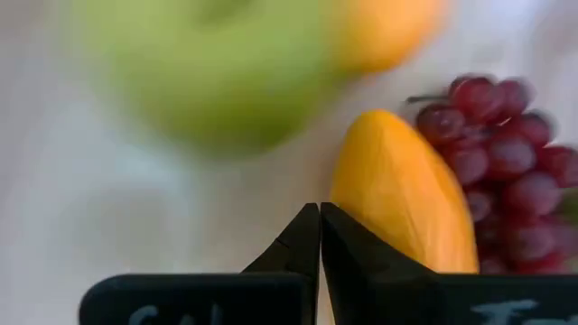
Would moving the gripper 6 centimeters in its pointing direction leave it still before the green apple at pixel column 217, row 73?
no

Is the green apple at pixel column 217, row 73 to the gripper's left or to its right?
left

In the wrist camera, up or down from the end effector centerline, how far is the green apple at pixel column 217, row 73?
up 5.0 centimeters

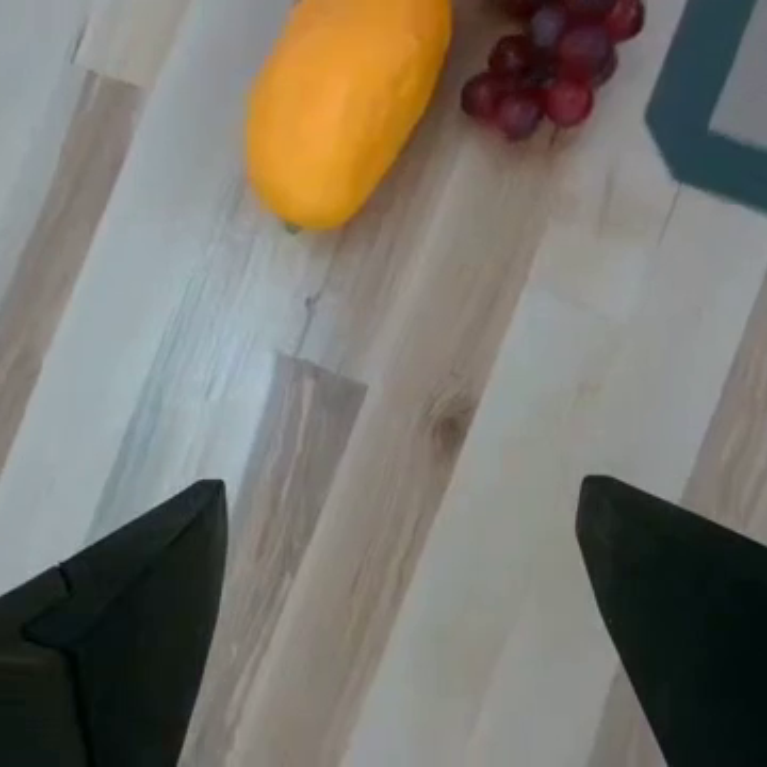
Would moving the gripper 8 centimeters in its pointing direction leave it still before the yellow fruit at pixel column 344, row 107?
yes

In the wrist camera, up or down from the end effector centerline, how far is the yellow fruit at pixel column 344, row 107?
up 6.6 centimeters

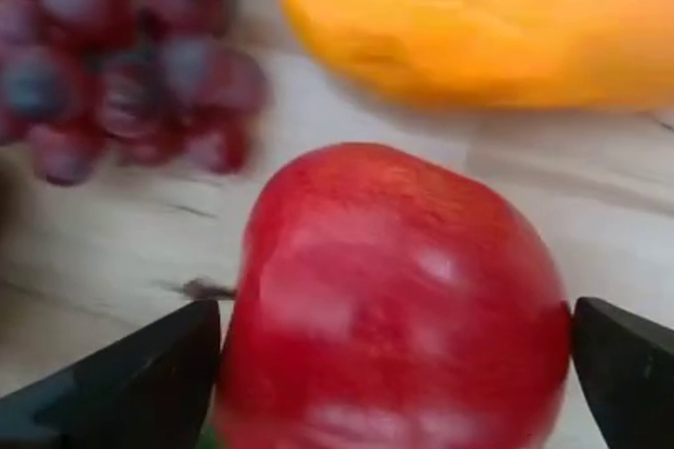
In the wrist camera, up or down from the end effector centerline, how far is the orange fruit at pixel column 524, row 10?
up 5.9 centimeters

